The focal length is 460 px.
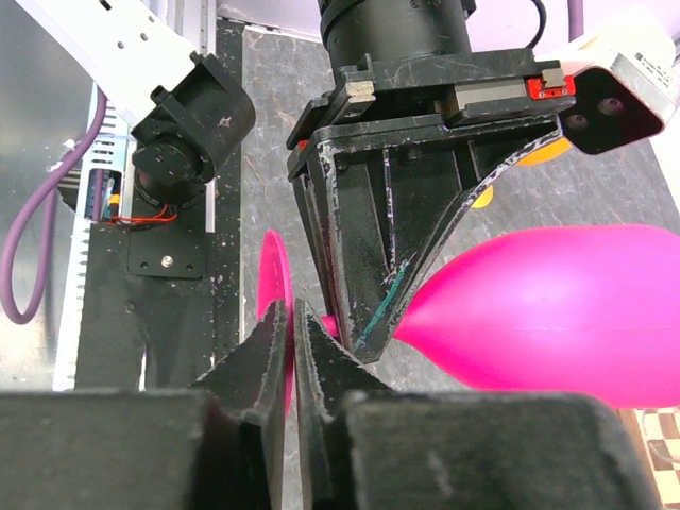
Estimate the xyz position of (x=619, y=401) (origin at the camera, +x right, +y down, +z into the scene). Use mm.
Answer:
(105, 55, 183)

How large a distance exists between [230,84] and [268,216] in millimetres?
163

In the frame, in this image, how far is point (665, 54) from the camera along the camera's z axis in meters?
0.20

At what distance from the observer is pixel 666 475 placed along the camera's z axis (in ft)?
1.73

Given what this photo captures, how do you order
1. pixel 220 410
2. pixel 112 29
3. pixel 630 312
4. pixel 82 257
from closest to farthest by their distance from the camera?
pixel 220 410 → pixel 630 312 → pixel 112 29 → pixel 82 257

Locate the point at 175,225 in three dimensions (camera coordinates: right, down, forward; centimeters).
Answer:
(-15.7, -2.8, 42.6)

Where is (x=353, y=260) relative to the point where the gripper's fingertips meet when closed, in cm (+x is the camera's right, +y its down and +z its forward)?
(2.0, -1.5, 2.5)

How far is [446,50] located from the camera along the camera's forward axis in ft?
0.58

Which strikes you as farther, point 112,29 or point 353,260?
point 112,29

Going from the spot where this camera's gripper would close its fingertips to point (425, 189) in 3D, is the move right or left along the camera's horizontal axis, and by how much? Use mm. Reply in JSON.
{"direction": "right", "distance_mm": 49}

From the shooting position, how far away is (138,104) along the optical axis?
0.31 m

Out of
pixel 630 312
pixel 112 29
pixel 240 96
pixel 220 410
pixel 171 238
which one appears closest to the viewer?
pixel 220 410

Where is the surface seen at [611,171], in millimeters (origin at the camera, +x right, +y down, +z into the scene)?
(420, -130, 754)

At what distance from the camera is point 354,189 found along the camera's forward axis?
172 mm

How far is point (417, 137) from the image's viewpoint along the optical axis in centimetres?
16.9

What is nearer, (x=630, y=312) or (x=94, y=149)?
(x=630, y=312)

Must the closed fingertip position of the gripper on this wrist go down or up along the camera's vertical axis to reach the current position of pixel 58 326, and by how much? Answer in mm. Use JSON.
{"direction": "down", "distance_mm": 42}

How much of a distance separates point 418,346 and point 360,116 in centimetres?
9.3

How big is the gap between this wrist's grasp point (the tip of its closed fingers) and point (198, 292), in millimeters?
293

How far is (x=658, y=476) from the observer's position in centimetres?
52.2

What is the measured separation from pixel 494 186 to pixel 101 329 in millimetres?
510

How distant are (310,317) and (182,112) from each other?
0.25 meters

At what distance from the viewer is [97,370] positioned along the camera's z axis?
0.36 m

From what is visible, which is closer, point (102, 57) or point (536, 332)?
point (536, 332)

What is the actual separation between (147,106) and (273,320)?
257 millimetres

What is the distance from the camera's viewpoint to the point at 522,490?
31 millimetres

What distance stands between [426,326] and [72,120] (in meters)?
0.42
